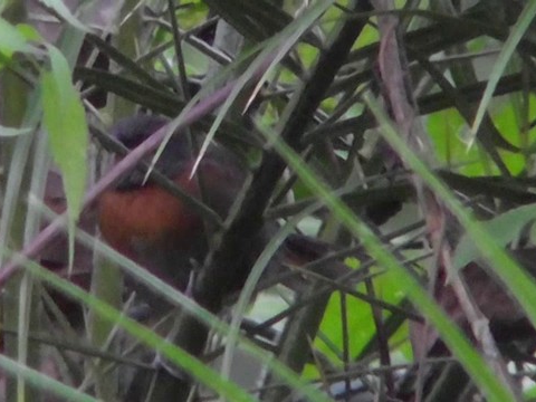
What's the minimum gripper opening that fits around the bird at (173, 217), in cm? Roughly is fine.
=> 6 centimeters
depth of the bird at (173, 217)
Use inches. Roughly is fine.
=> 31 inches
